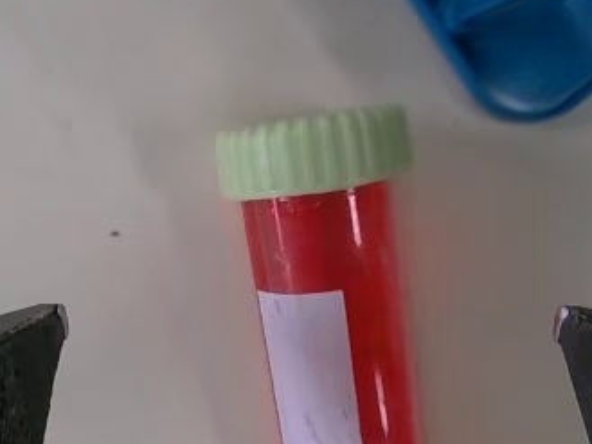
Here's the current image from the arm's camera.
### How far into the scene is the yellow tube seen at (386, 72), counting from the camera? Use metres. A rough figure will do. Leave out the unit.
Yellow tube not found.

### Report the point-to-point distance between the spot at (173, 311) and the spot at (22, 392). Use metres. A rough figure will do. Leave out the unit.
0.08

